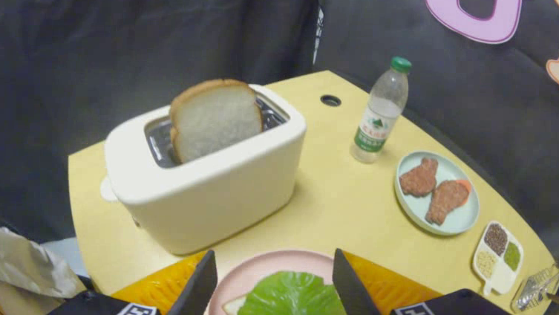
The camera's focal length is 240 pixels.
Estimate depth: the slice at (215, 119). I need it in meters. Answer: 0.231 m.
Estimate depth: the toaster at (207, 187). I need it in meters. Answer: 0.217 m.
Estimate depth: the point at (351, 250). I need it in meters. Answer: 0.334 m.
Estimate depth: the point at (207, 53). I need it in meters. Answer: 0.624 m.
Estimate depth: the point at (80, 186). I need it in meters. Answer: 0.350 m.
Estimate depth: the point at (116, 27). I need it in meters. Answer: 0.422 m.
